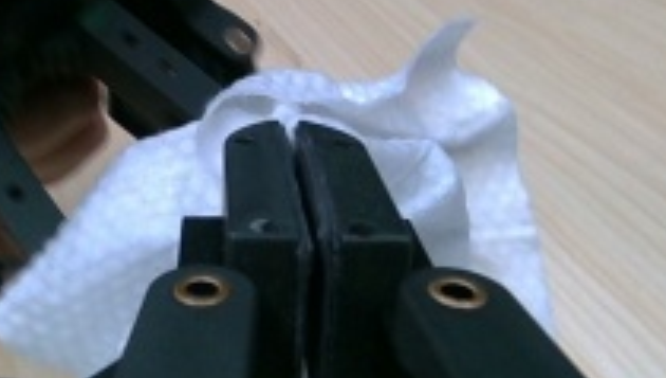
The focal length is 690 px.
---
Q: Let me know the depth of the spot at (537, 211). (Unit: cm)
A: About 30.3 cm
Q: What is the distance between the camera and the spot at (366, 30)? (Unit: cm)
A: About 40.2 cm
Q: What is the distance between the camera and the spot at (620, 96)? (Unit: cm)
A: About 35.3 cm
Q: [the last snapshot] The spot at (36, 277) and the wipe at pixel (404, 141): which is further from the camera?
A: The wipe at pixel (404, 141)
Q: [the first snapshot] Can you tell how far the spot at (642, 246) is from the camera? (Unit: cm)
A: About 29.0 cm
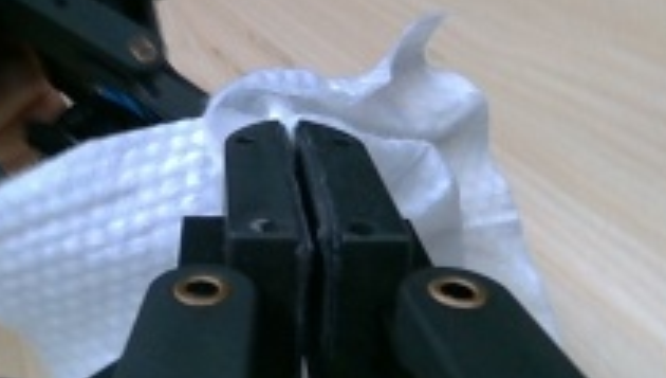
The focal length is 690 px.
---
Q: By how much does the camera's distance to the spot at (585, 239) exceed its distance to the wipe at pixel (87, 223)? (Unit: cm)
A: About 15.5 cm
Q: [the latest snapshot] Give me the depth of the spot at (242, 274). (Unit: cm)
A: About 7.0 cm
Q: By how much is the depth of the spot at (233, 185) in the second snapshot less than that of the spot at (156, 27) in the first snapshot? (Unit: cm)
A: 6.7 cm
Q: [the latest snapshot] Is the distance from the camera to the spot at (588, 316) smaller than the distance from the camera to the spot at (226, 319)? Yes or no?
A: No
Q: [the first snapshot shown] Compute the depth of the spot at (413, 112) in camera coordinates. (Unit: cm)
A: About 12.9 cm
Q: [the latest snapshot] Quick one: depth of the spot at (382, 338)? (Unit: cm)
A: About 7.7 cm
